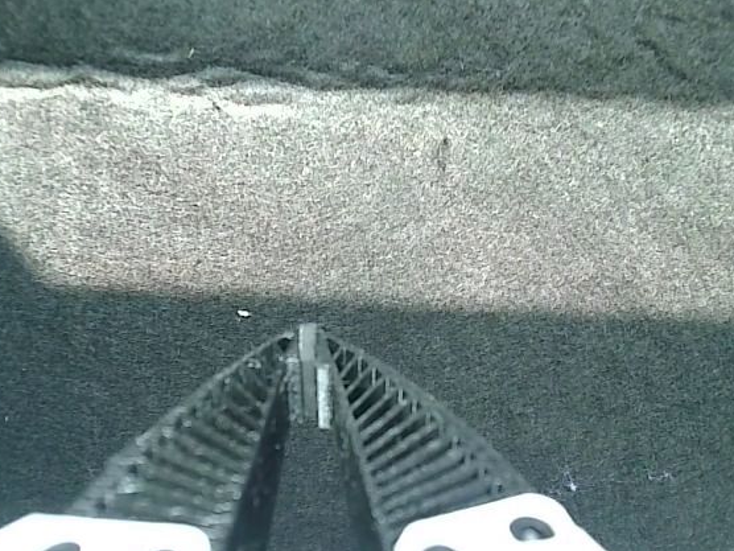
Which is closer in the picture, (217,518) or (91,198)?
(217,518)

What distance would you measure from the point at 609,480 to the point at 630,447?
1.4 cm

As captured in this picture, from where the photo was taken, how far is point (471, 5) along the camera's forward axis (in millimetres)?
188

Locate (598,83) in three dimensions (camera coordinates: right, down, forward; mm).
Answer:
(75, -62, 193)

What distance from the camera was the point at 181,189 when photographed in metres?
0.200

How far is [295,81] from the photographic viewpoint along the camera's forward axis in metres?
0.193

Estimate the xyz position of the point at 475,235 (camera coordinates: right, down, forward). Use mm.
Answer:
(37, -13, 203)

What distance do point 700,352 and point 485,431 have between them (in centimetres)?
8.0

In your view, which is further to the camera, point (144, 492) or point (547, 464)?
point (547, 464)

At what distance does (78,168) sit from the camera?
0.650ft

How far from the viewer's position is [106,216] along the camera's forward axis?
0.201m

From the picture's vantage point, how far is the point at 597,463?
0.719 ft

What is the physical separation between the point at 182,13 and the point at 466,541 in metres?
0.175

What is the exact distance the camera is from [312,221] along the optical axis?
0.664ft

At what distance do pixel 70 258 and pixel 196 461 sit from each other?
0.450ft

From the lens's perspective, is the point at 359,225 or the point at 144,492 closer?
the point at 144,492

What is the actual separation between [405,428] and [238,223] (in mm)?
119

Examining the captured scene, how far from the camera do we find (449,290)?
20.7cm

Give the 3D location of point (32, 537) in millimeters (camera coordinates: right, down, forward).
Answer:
(-42, 32, 75)

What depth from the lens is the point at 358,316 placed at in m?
0.209

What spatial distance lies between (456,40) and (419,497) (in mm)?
149
